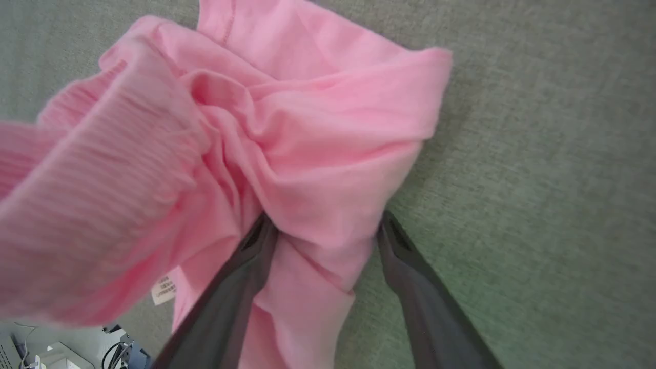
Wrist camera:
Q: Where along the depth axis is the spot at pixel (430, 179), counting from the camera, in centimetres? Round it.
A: 10 centimetres
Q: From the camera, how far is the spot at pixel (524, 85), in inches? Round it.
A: 3 inches
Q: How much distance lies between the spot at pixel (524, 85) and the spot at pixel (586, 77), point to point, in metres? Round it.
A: 0.02 metres
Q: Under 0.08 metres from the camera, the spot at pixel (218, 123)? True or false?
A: False
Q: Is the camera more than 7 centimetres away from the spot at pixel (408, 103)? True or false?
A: True
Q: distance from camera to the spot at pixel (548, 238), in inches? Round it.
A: 3 inches
